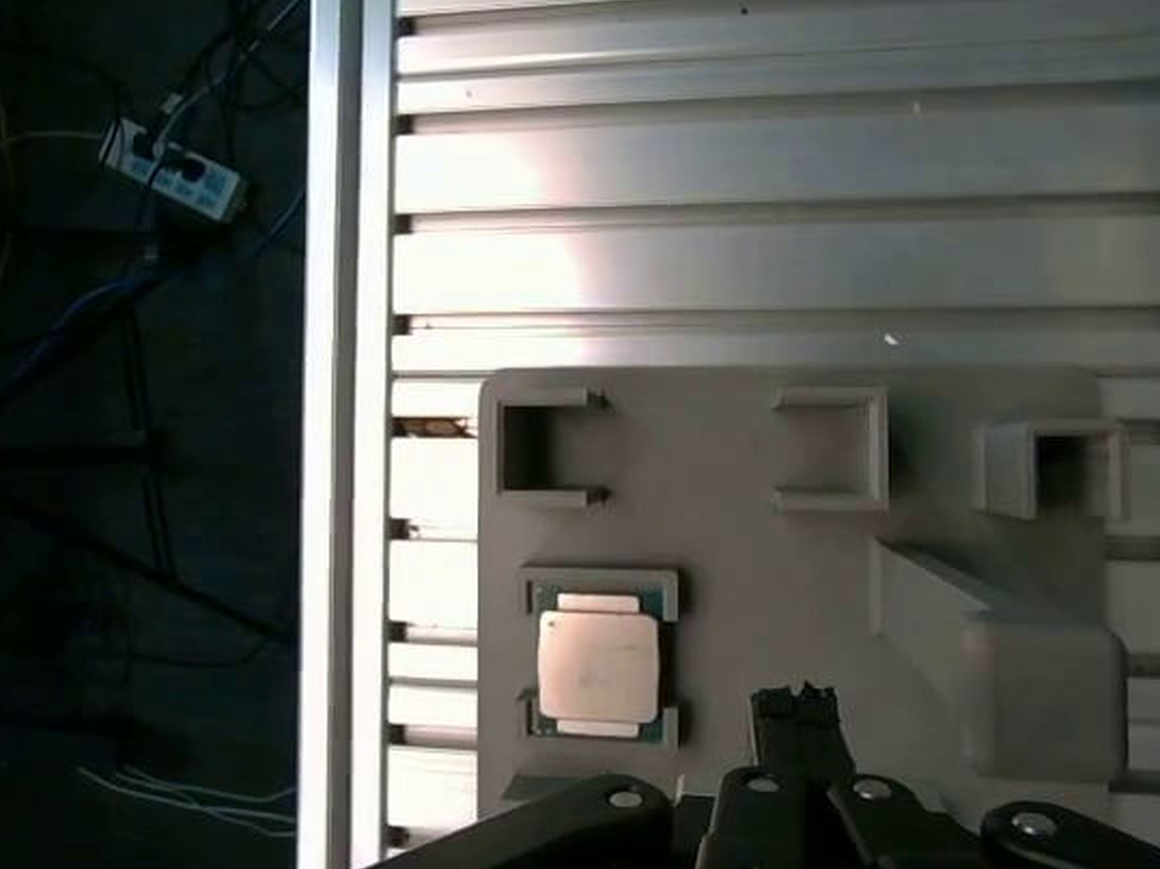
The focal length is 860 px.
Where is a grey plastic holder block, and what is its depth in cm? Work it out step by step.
Pixel: (1081, 472)
Endpoints: (975, 469), (1126, 469)
Apparent span = 1126 − 975 = 151 px
Physical span ≈ 4.6 cm
Distance = focal length × physical span / apparent span = 860 × 4.6 / 151 = 26.2 cm
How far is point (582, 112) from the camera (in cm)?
32.3
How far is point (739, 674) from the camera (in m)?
0.301
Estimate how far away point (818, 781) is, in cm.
11.9
